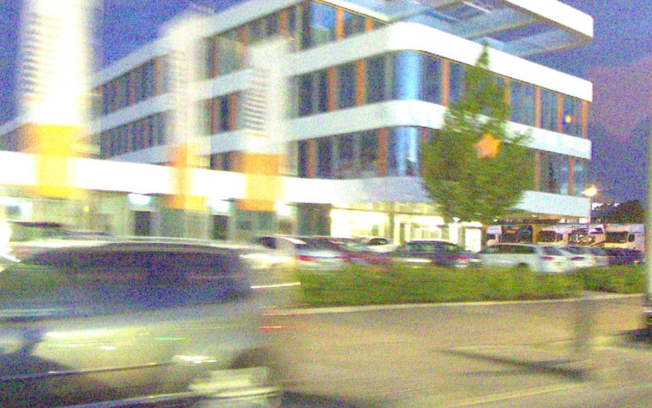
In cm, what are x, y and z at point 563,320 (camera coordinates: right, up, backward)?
(554, -268, -1555)

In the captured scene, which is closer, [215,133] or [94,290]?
[94,290]

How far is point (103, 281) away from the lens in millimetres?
4783

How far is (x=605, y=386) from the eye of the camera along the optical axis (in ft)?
27.4

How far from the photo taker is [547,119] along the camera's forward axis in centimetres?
3926

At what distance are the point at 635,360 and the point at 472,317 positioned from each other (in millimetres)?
4430

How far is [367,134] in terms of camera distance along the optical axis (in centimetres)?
3220

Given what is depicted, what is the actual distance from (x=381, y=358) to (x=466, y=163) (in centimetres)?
1555

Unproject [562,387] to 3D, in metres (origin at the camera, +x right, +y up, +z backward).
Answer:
(2.85, -2.16, -7.94)

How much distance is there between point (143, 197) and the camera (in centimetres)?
2770

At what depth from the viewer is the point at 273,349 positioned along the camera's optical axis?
5666 mm

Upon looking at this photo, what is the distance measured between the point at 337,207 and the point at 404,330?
2174cm

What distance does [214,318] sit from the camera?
17.4ft

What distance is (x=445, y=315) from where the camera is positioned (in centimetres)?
1507

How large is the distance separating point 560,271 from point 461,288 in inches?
381

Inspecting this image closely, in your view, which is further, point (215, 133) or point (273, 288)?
point (215, 133)

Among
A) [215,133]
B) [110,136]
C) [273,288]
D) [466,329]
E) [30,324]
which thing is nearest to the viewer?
[30,324]

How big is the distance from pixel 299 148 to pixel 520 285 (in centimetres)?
1788

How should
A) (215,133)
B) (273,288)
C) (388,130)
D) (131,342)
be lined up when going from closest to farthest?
(131,342)
(273,288)
(388,130)
(215,133)

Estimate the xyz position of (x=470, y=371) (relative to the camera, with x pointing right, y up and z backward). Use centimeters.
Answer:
(190, -216, -859)

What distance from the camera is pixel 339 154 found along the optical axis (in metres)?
33.6

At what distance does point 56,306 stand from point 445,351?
6.21 meters

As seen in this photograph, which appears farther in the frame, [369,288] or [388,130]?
[388,130]
